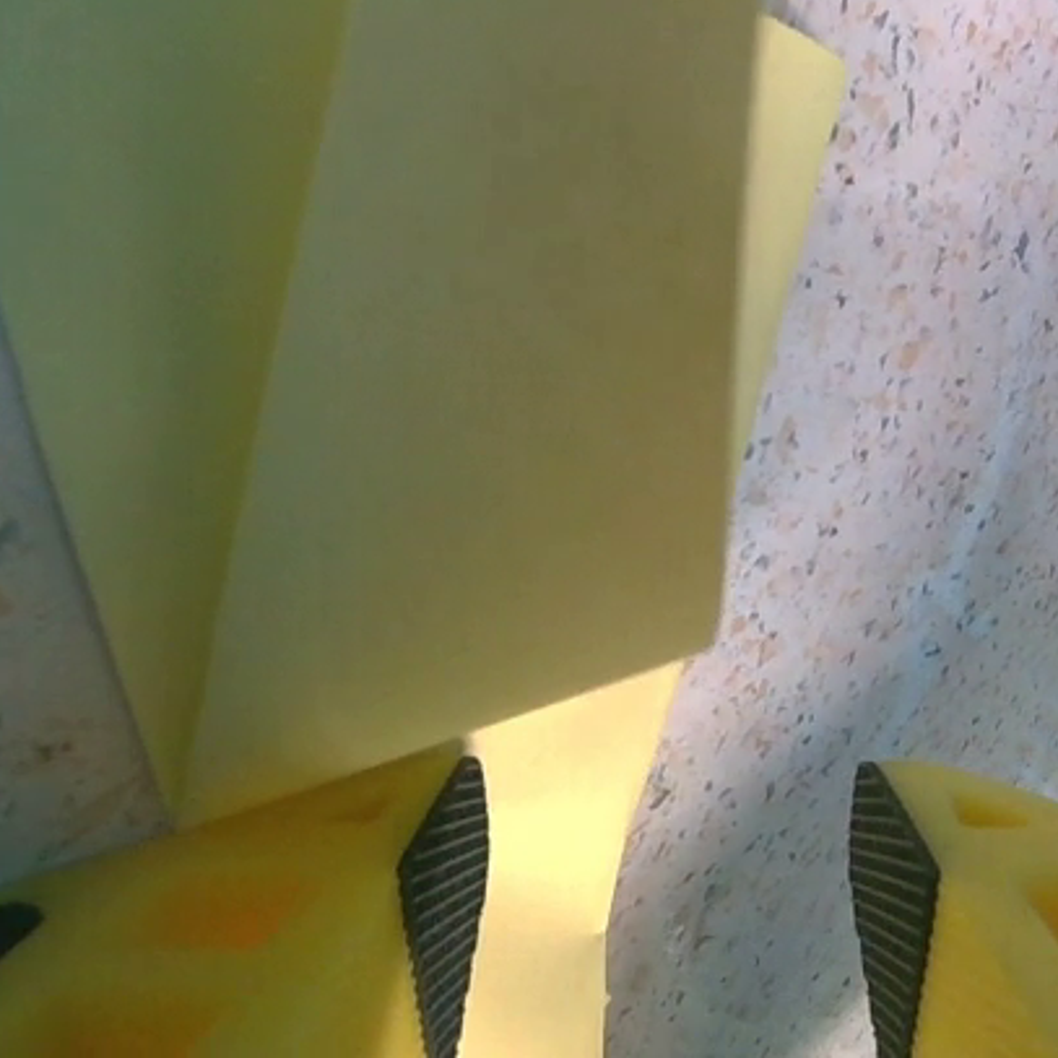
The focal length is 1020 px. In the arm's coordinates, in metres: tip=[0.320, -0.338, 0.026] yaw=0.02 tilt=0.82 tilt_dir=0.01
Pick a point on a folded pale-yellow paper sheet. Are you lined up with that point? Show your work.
Folded pale-yellow paper sheet: at (523, 305)
Going straight down, the gripper lands at: (569, 732)
Gap right in the image ≈ -0.003 m
Gap up in the image ≈ 0.046 m
Image right, in the arm's axes = (cos(yaw), sin(yaw)) = (cos(0.02), sin(0.02)) = (1.000, 0.020)
Image up, in the arm's axes = (-sin(yaw), cos(yaw)) = (-0.020, 1.000)
Move = gap right * image right + gap up * image up = -0.003 * (1.000, 0.020) + 0.046 * (-0.020, 1.000) = (-0.004, 0.046) m
Target = tip + move = (0.320, -0.338) + (-0.004, 0.046) = (0.316, -0.292) m
Distance to move = sqrt((-0.004)^2 + 0.046^2) = 0.046 m
Lined up (within 0.02 m)? 0.046 >= 0.02, so no
